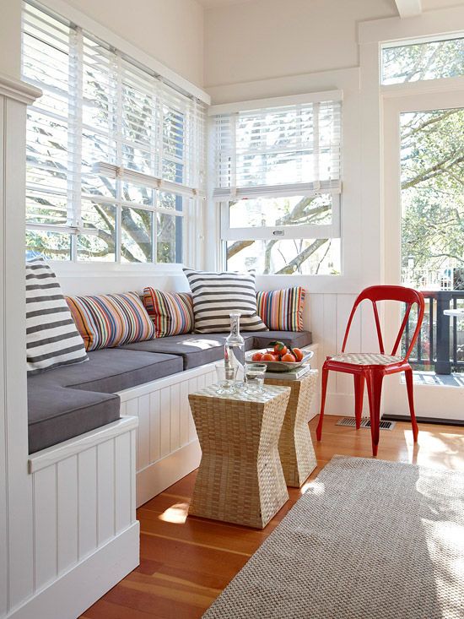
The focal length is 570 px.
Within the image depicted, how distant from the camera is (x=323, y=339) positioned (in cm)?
409

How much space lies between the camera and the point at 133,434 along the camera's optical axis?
1.87 meters

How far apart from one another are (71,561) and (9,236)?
0.90 metres

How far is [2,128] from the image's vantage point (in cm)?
140

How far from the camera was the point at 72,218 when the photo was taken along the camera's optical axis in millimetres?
3053

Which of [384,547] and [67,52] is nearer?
[384,547]

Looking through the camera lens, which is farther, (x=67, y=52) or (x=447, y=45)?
(x=447, y=45)

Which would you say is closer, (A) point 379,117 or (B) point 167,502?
(B) point 167,502

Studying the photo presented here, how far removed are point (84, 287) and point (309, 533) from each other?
1.78 meters

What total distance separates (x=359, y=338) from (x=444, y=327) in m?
0.56

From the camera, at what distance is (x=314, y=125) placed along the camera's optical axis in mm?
4078

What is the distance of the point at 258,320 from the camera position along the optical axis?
12.8 ft

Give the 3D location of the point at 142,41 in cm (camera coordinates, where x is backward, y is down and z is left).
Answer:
(-357, -167, 56)

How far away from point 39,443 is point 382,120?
10.9 feet

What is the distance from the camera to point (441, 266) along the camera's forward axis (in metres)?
3.85

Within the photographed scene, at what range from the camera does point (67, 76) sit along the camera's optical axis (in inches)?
118

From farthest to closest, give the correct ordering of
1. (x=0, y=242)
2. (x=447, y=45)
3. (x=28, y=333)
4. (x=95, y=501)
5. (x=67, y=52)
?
(x=447, y=45)
(x=67, y=52)
(x=28, y=333)
(x=95, y=501)
(x=0, y=242)

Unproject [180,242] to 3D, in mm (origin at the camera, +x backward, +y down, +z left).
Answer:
(-4246, -494, 378)

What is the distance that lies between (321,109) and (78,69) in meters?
1.77

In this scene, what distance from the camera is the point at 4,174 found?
4.64ft

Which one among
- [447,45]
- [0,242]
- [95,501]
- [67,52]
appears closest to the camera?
[0,242]

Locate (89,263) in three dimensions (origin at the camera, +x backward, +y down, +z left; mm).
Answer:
(-3189, -258, 796)

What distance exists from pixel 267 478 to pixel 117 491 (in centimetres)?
70
